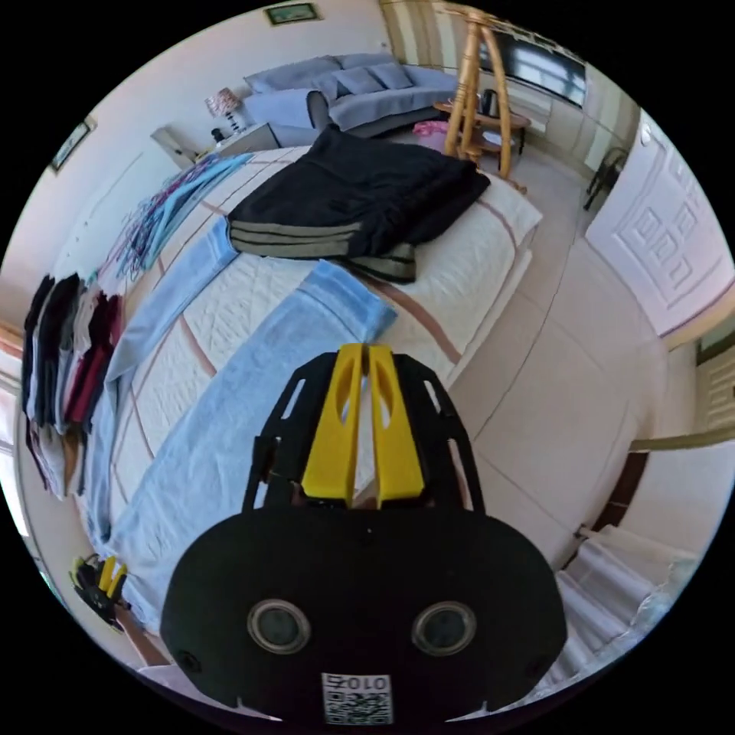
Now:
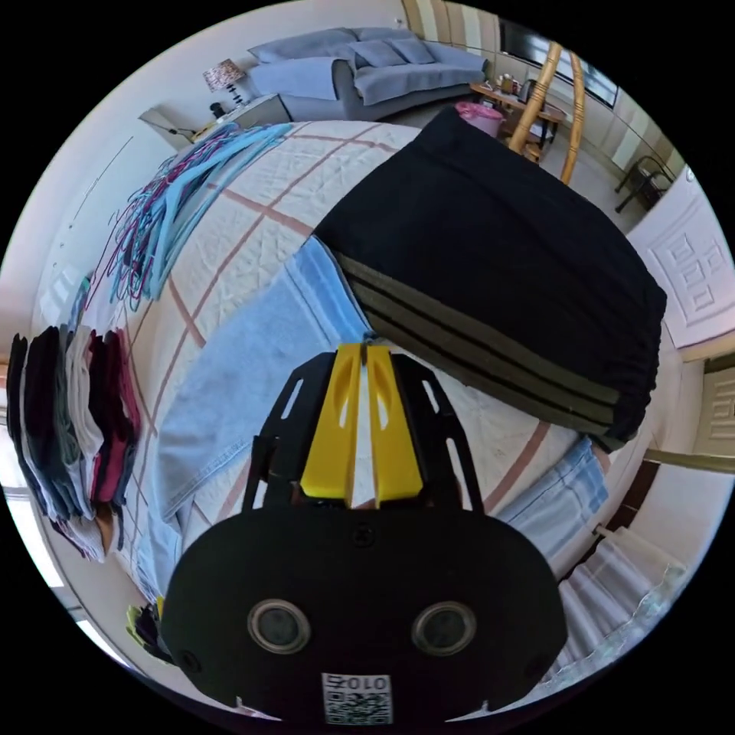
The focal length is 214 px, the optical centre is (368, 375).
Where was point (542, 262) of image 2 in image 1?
[331, 187]
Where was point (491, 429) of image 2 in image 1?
[280, 280]
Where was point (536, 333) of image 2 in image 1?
[307, 218]
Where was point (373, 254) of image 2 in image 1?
[246, 215]
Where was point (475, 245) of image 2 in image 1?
[294, 194]
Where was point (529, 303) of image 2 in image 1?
[310, 207]
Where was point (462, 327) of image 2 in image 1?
[268, 229]
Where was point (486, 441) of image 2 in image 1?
[276, 287]
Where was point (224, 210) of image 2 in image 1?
[198, 212]
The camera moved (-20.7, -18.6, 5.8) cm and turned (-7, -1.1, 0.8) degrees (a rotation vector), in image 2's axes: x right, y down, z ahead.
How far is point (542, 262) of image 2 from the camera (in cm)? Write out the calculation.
Same point in image 1: (331, 187)
Lens distortion: too large to triangulate
Depth ≈ 13.8 cm
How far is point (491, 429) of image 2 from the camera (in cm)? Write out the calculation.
Same point in image 1: (280, 280)
Lens distortion: too large to triangulate
Depth ≈ 16.0 cm
